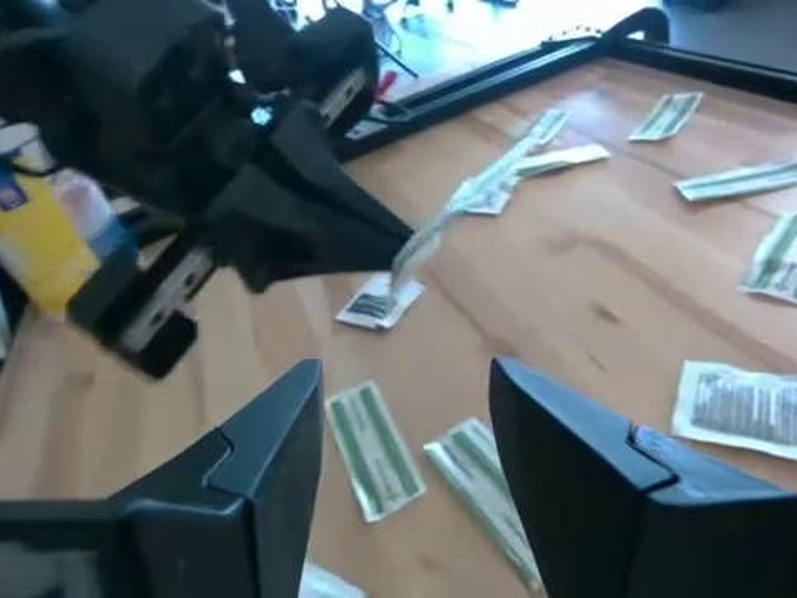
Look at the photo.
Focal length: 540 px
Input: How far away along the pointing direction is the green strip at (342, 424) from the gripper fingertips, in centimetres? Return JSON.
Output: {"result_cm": 18.1}
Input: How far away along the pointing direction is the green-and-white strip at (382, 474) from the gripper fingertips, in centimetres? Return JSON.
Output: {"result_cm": 14.2}
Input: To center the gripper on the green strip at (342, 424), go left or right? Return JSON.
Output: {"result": "left"}
